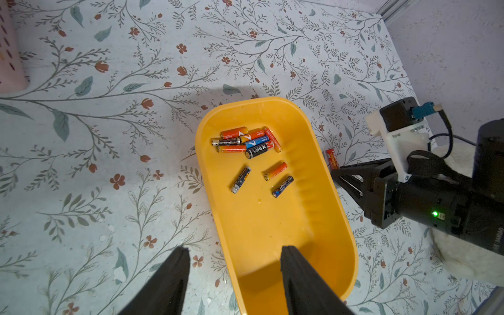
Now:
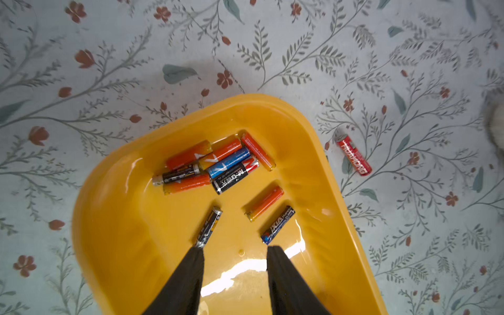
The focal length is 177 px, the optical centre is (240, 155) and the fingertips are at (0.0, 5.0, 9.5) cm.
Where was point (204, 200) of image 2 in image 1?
[239, 162]
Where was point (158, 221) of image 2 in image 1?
[212, 168]
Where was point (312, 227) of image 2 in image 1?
[304, 192]
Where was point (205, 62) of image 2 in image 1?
[245, 88]
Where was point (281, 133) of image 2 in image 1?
[288, 127]
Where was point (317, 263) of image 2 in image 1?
[307, 218]
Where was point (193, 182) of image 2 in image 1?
[236, 147]
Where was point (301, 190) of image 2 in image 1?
[298, 165]
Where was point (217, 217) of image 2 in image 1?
[248, 172]
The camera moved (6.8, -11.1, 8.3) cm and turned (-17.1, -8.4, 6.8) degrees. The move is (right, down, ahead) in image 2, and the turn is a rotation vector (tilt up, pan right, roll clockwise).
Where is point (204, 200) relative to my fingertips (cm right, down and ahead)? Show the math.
Match in image 1: (239, 162)
Lens distortion: small
Corrected for the turn = (239, 162) rotated by (17.1, 8.4, -6.8) degrees = (263, 106)
Parallax in y = 106 − 200 = -94 px
Pixels from centre = 106 − 155 = -49 px
Depth = (focal length × move down − pixels from centre × move ahead) / parallax = (177 × (-11.1) − (-49) × 8.3) / (-94) = (-1964.7 − (-406.7)) / (-94) = -1558 / (-94) = 16.6 cm
Right of the camera ≈ -3.4 cm
Down from the camera ≈ 3.9 cm
From the fingertips = (right, down, depth) − fingertips = (-3.4, 3.9, 16.6) − (0.0, 5.0, 9.5) = (-3.4, -1.1, 7.1) cm
Between the fingers? no
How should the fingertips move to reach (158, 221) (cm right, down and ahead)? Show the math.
Match in image 1: (212, 168)
Lens distortion: small
Corrected for the turn = (212, 168) rotated by (17.1, 8.4, -6.8) degrees = (237, 116)
Parallax in y = 116 − 221 = -105 px
Pixels from centre = 116 − 155 = -39 px
Depth = (focal length × move down − pixels from centre × move ahead) / parallax = (177 × (-11.1) − (-39) × 8.3) / (-105) = (-1964.7 − (-323.7)) / (-105) = -1641 / (-105) = 15.6 cm
Right of the camera ≈ -7.1 cm
Down from the camera ≈ 5.4 cm
From the fingertips = (right, down, depth) − fingertips = (-7.1, 5.4, 15.6) − (0.0, 5.0, 9.5) = (-7.1, 0.4, 6.1) cm
Between the fingers? no
